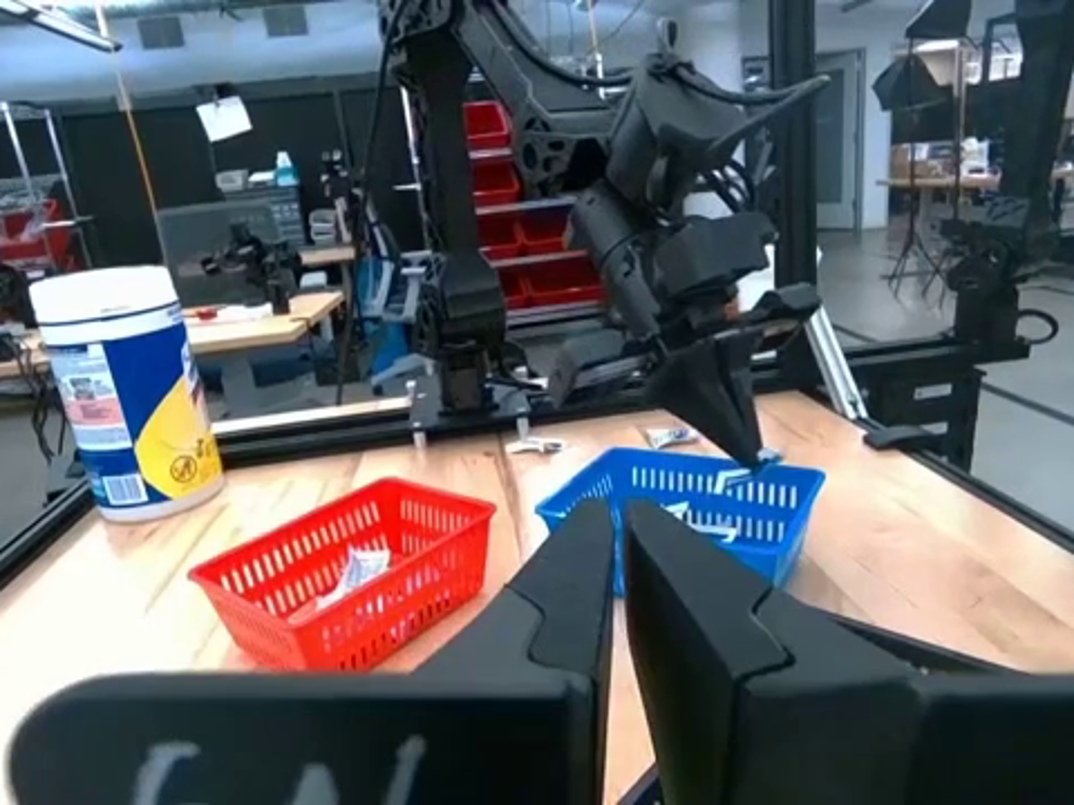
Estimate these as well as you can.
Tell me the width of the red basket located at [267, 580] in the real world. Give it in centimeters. 15.5 cm
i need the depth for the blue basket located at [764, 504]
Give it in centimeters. 47.2 cm
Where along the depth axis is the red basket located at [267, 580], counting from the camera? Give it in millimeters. 440 mm
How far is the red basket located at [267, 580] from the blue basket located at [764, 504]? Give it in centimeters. 31.6 cm
